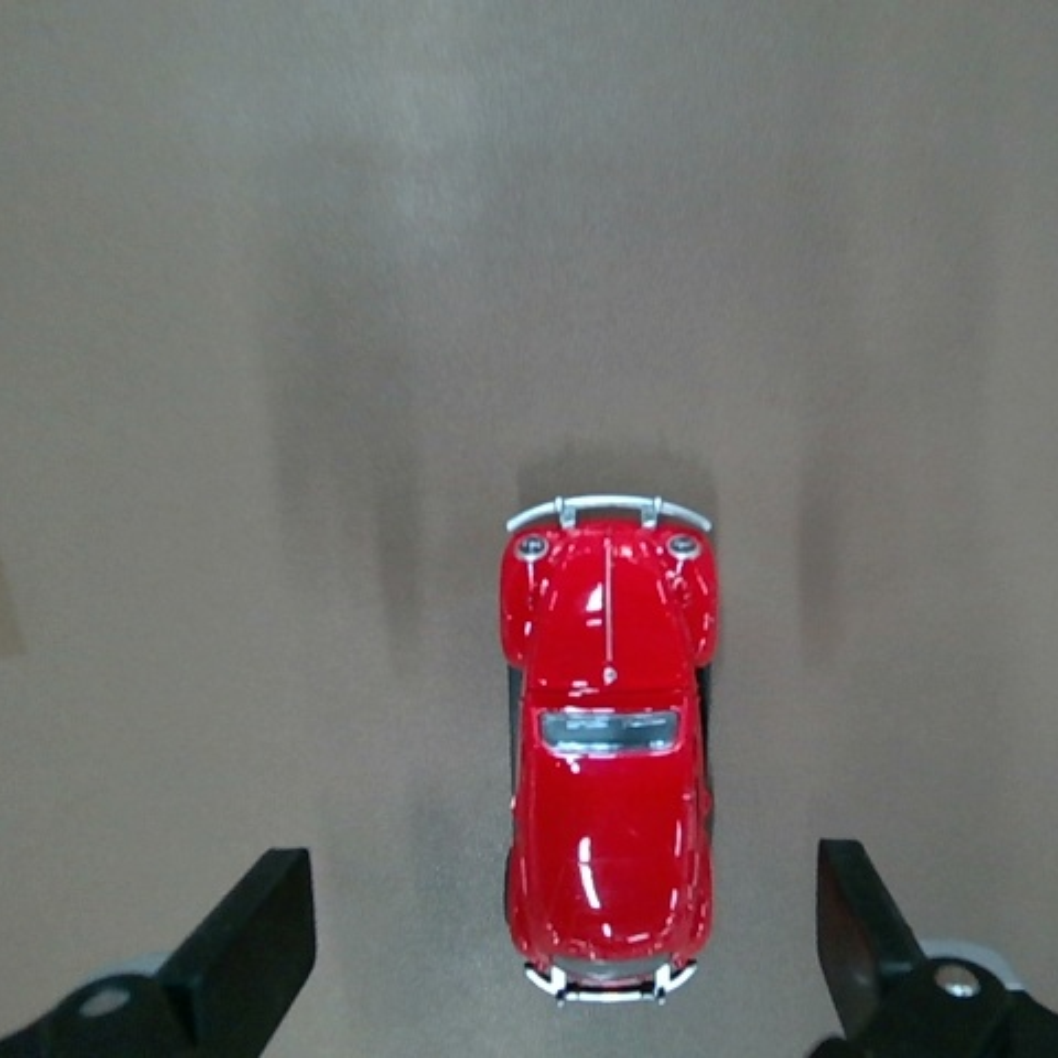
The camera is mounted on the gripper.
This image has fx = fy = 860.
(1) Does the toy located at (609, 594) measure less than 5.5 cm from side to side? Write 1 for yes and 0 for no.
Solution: 1
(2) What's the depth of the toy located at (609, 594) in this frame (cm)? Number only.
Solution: 16.1
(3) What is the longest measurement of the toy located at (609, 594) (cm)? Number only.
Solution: 10.8
